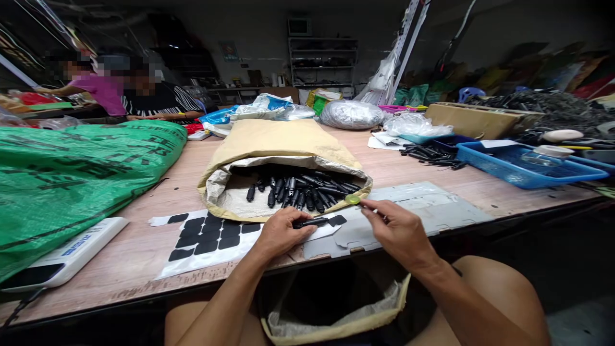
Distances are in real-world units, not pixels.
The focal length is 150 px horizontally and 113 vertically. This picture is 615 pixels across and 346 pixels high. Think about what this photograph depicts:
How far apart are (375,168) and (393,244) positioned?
0.378m

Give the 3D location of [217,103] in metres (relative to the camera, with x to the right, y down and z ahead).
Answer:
(-1.987, -1.966, 3.229)

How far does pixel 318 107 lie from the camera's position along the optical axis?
1215 millimetres

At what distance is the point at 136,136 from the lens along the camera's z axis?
55.4 cm

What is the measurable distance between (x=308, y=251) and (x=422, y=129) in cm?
79.1

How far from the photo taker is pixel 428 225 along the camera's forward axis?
1.061ft

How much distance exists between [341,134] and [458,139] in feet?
1.765

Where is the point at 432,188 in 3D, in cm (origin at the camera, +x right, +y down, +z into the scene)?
(35.9, 6.4, 43.6)

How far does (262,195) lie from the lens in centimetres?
42.1

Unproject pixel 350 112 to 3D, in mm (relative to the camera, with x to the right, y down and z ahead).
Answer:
(235, -451, 859)

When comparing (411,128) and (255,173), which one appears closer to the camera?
(255,173)

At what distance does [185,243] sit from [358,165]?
50.7 cm

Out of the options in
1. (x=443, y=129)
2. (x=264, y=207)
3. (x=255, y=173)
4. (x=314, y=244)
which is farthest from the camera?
(x=443, y=129)

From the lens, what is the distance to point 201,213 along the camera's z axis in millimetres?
372

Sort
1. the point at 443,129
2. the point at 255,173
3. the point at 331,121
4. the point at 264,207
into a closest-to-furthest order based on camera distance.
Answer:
the point at 264,207 → the point at 255,173 → the point at 443,129 → the point at 331,121

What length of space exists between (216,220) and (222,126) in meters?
0.674

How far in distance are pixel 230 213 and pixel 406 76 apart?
5.151 meters

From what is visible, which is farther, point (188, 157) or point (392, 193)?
point (188, 157)

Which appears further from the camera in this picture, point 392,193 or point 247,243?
point 392,193

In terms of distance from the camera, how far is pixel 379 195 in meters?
0.411

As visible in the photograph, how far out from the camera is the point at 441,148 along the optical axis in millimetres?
654

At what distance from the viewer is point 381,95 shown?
1244 mm

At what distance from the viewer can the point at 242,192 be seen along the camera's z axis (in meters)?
0.430
